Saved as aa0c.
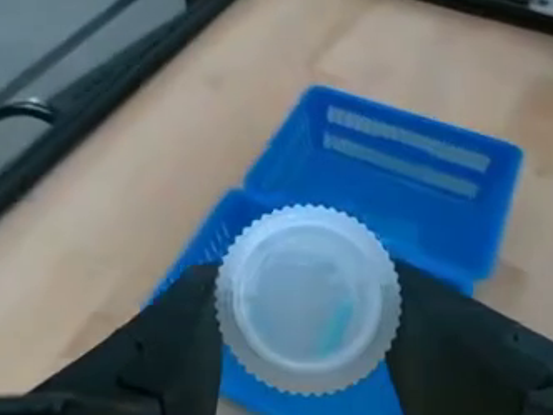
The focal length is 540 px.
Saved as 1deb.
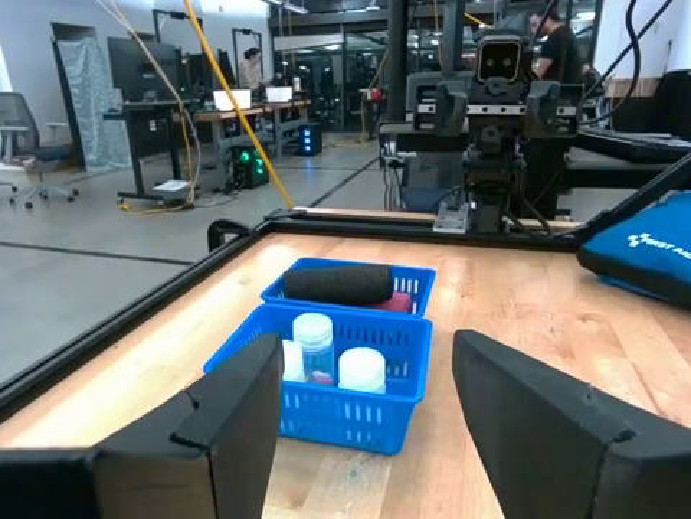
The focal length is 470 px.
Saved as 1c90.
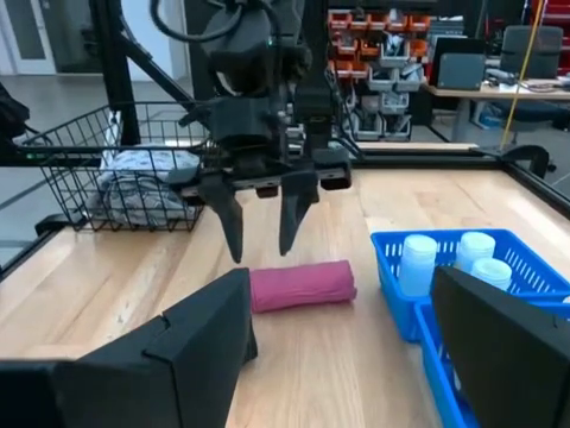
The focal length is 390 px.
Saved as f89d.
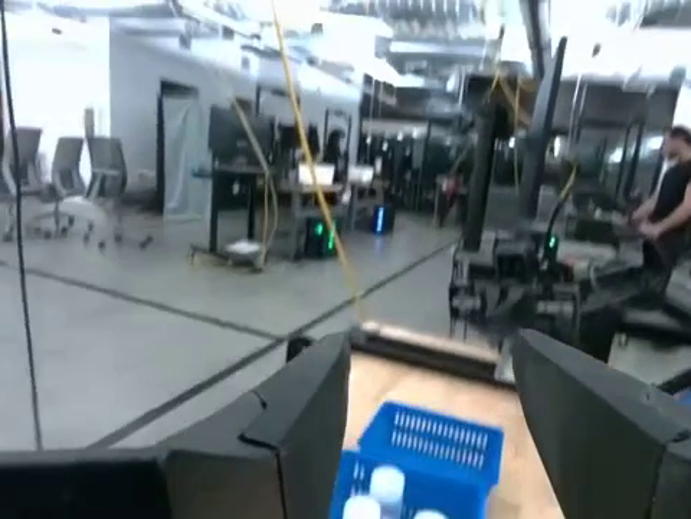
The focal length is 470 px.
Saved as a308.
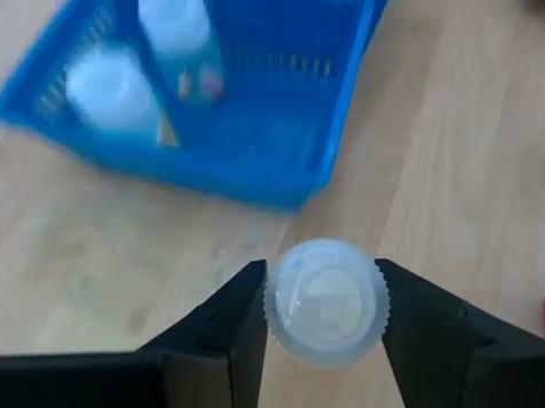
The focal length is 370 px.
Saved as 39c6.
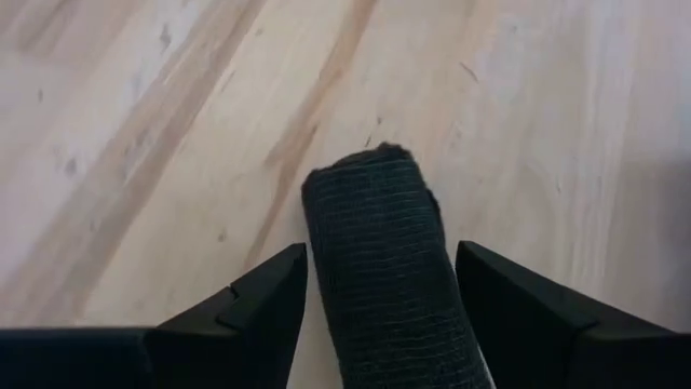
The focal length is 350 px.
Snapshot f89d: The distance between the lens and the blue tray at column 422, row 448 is 0.572 m.
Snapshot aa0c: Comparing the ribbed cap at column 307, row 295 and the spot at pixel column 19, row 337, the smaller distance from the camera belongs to the ribbed cap at column 307, row 295.
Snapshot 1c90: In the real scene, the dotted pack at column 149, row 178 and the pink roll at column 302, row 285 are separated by 0.251 m, point to point.
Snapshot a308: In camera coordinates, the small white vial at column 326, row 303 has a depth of 0.084 m.
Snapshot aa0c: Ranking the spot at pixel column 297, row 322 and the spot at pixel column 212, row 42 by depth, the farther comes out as the spot at pixel column 212, row 42.
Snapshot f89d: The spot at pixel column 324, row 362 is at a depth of 0.087 m.
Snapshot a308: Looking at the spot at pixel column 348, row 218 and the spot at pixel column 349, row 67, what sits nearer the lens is the spot at pixel column 349, row 67.
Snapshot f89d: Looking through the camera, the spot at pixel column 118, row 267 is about 4.297 m away.
